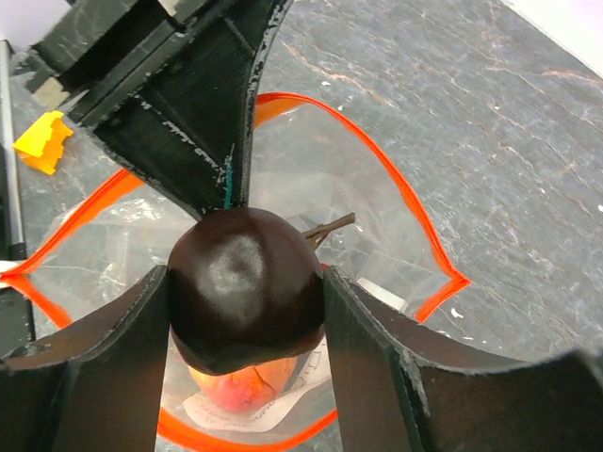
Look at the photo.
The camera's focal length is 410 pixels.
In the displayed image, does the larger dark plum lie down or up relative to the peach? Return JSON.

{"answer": "up"}

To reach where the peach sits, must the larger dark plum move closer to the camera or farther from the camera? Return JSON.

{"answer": "farther"}

